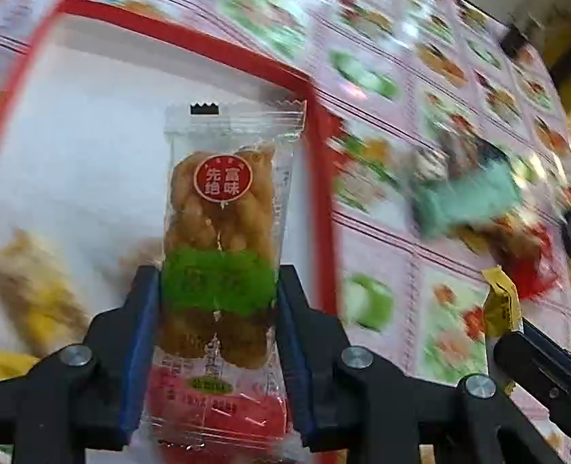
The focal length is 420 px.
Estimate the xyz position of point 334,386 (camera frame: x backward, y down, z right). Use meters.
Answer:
(-0.084, 0.033, 0.011)

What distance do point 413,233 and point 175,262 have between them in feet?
0.895

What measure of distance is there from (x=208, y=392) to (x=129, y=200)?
147 mm

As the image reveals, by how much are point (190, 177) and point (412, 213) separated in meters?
0.280

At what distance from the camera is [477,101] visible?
51.6cm

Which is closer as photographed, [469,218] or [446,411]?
[446,411]

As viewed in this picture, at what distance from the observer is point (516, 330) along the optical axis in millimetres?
187

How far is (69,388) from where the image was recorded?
67 mm

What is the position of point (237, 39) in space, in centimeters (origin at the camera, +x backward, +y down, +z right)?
(-33.4, -16.6, -3.8)

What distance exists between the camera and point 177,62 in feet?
0.892

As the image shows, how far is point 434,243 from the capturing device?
0.359m

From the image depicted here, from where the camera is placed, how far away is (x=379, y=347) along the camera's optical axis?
0.291 metres

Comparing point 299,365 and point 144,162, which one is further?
point 144,162

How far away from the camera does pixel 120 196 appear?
225 mm

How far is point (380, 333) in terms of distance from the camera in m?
0.296

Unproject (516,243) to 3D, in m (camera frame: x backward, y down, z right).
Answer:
(-0.368, 0.019, 0.228)

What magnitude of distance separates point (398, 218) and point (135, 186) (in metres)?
0.221

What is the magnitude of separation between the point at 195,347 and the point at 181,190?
1.86 inches

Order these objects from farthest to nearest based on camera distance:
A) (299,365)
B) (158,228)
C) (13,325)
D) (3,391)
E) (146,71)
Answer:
(146,71) → (158,228) → (13,325) → (299,365) → (3,391)

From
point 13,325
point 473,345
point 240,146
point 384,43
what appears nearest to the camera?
point 240,146

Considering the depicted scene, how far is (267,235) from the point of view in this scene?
0.122m

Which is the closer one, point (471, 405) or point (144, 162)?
point (471, 405)

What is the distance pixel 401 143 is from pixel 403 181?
4.8 centimetres
